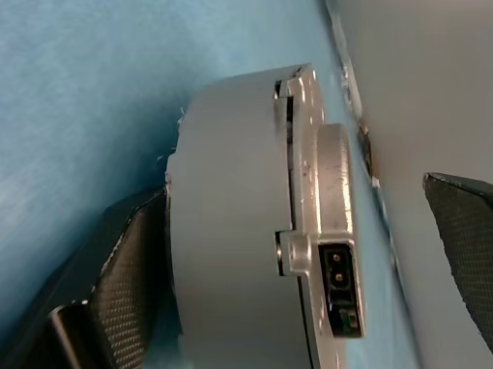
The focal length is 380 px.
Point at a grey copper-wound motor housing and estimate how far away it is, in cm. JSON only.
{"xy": [262, 224], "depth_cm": 7.6}
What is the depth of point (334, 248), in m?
0.084
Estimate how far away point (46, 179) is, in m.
0.090
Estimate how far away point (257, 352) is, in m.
0.077
